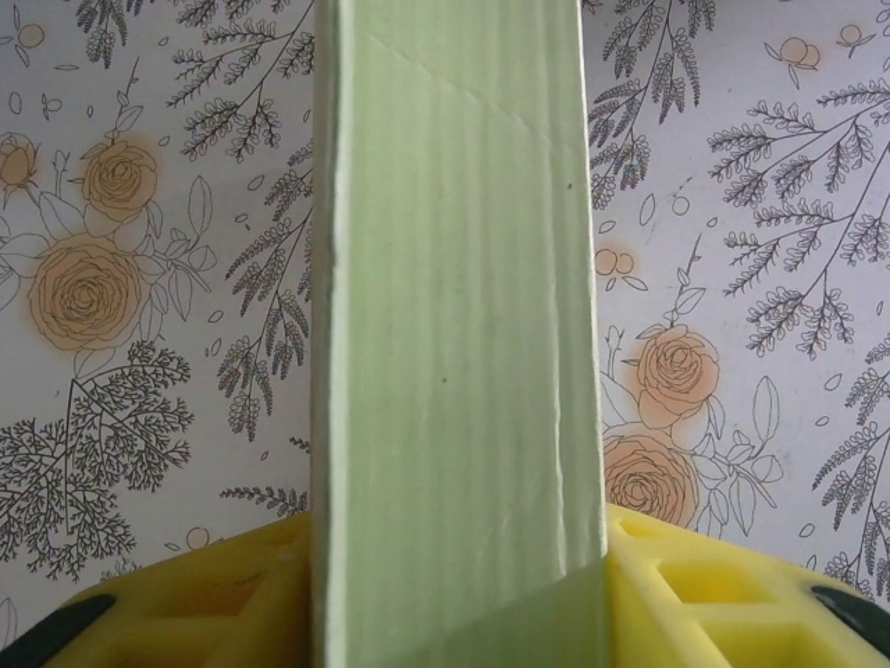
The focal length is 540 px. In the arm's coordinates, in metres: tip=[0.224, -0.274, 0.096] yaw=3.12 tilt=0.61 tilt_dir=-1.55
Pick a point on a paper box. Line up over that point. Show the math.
Paper box: pixel (459, 350)
Going straight down, the gripper lands at: (460, 533)
Error right in the image ~ 0.001 m
Error up in the image ~ 0.028 m
Image right, in the arm's axes = (cos(yaw), sin(yaw)) = (cos(3.12), sin(3.12)) = (-1.000, 0.022)
Image up, in the arm's axes = (-sin(yaw), cos(yaw)) = (-0.022, -1.000)
Move = error right * image right + error up * image up = 0.001 * (-1.000, 0.022) + 0.028 * (-0.022, -1.000) = (-0.002, -0.028) m
Target = tip + move = (0.224, -0.274) + (-0.002, -0.028) = (0.222, -0.302) m
Distance to move = sqrt((-0.002)**2 + (-0.028)**2) = 0.028 m
Lined up already (within 0.02 m)? 0.028 >= 0.02, so no
